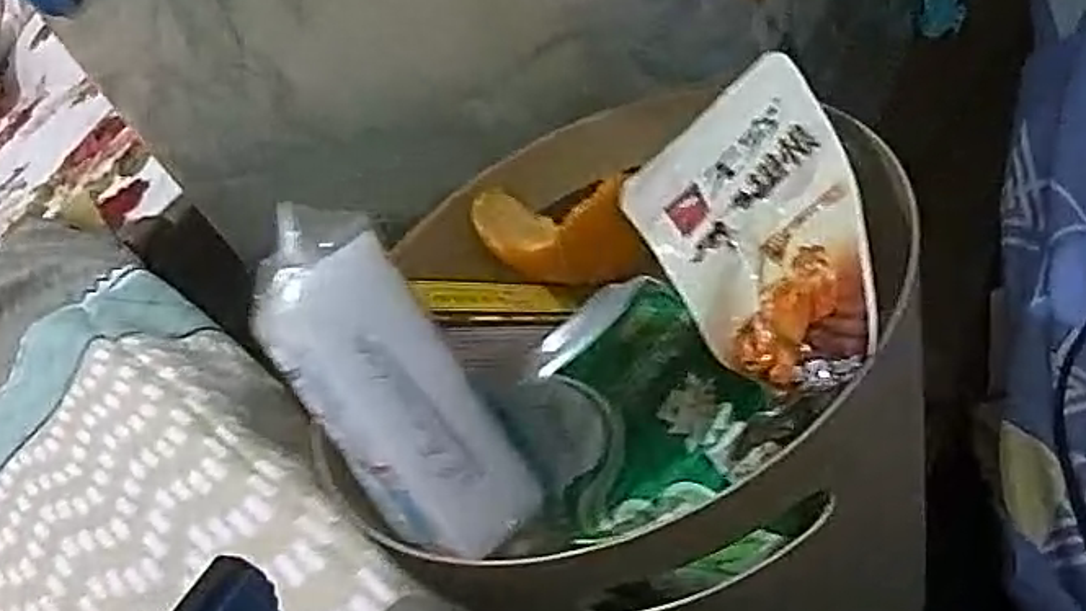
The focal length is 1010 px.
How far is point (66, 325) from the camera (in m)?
0.453
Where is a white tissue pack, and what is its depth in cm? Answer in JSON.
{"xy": [399, 373], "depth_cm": 26.0}
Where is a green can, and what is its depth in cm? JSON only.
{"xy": [673, 415], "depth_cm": 31.3}
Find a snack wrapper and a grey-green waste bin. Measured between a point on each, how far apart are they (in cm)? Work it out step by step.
Snack wrapper: pixel (766, 229), depth: about 31.6 cm
Grey-green waste bin: pixel (822, 556), depth: about 29.6 cm
Difference across the image: about 10.1 cm
Depth difference = 31.6 - 29.6 = 2.0 cm
Distance = sqrt(difference across the image^2 + depth difference^2) = sqrt(10.1^2 + 2.0^2) = 10.3 cm
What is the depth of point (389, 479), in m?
0.270
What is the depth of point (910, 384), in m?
0.294
